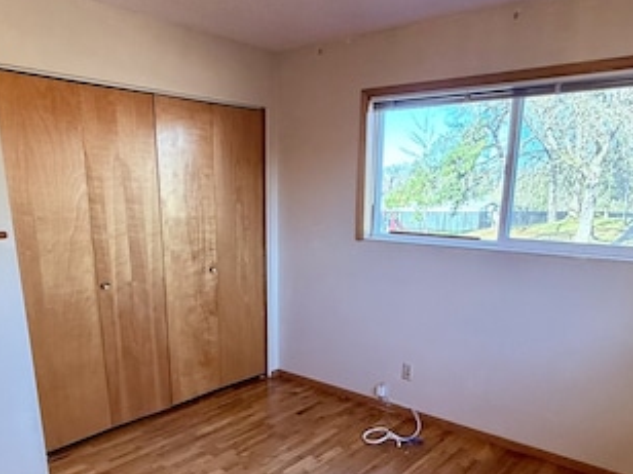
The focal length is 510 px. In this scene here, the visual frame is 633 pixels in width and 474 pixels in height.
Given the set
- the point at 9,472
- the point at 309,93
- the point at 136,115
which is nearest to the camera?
the point at 9,472

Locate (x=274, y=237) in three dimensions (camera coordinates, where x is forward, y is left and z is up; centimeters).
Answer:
(386, 31, -4)

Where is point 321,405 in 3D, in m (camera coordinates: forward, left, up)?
(3.36, -0.03, -1.18)

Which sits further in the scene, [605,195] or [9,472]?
[605,195]

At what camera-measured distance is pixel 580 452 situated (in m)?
2.50

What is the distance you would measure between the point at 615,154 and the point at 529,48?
0.66 m

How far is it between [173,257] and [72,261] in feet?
2.08

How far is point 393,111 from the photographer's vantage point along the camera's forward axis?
131 inches

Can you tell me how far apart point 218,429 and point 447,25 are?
259cm

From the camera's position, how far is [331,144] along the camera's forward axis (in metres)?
3.50

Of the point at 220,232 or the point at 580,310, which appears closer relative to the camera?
the point at 580,310

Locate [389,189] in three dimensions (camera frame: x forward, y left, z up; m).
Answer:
(3.34, -0.46, 0.25)

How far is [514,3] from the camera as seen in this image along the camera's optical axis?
108 inches

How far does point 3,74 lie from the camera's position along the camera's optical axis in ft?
8.25

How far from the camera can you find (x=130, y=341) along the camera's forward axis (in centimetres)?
299

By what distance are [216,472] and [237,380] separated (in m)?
1.24

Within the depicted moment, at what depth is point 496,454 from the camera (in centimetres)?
269

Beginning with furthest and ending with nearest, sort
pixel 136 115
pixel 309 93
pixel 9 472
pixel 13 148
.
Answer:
pixel 309 93 > pixel 136 115 > pixel 13 148 > pixel 9 472

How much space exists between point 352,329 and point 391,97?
4.79 feet

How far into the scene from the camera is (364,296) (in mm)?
3372

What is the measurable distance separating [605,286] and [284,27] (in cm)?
221

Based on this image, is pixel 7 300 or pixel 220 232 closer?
pixel 7 300

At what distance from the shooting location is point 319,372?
12.1ft
